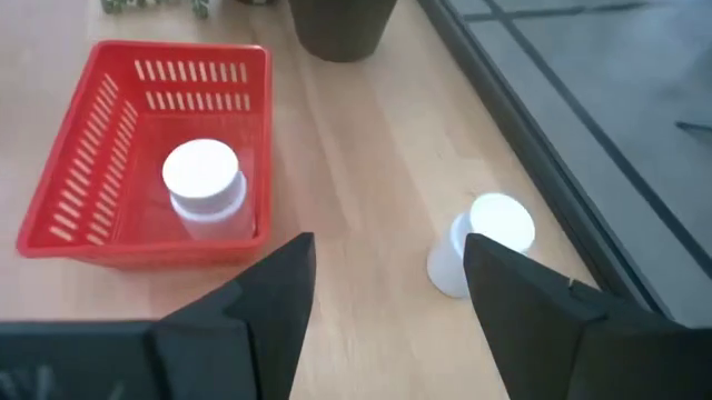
fingertip distance (the red basket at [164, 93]) - 24 cm
side offset from the gripper to the white cap at [501, 218] - 7 cm to the right
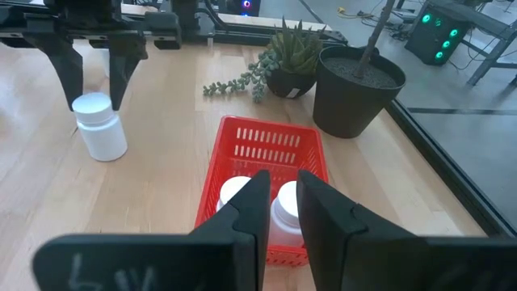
fingertip distance (the white cap at [92, 104]) - 24 cm
side offset from the gripper to the small succulent at [289, 55] - 4 cm to the right
